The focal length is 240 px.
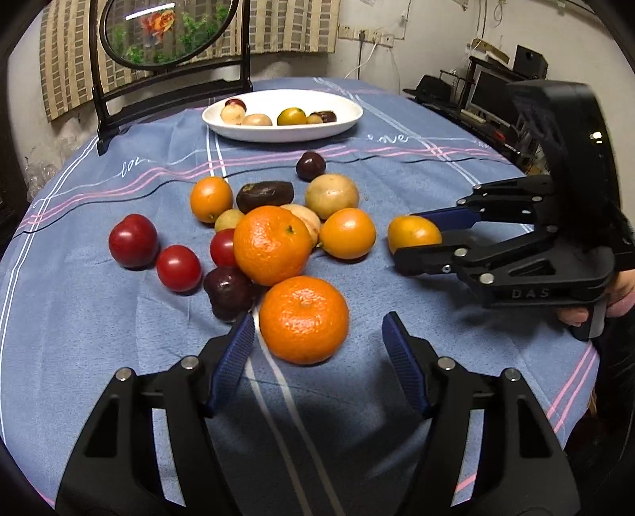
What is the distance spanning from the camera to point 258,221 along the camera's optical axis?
12.3cm

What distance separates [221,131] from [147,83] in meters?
0.305

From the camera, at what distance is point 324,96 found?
400 millimetres

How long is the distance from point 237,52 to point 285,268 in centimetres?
111.0

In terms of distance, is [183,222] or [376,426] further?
[183,222]

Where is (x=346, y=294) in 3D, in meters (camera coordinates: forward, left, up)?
(0.155, -0.019, -0.028)

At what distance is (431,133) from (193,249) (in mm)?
420

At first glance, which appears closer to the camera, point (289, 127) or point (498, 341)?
point (498, 341)

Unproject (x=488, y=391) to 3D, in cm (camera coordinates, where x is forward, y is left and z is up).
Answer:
(5.4, -5.5, -4.5)

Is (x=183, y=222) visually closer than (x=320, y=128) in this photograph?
Yes

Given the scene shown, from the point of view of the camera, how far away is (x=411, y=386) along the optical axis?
6.9 cm

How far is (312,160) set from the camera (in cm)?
23.1

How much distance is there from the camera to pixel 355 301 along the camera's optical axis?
15.2 centimetres

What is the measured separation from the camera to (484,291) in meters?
0.096

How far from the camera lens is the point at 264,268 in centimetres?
12.0

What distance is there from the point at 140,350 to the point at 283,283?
9.9 centimetres

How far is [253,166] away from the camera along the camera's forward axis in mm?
250
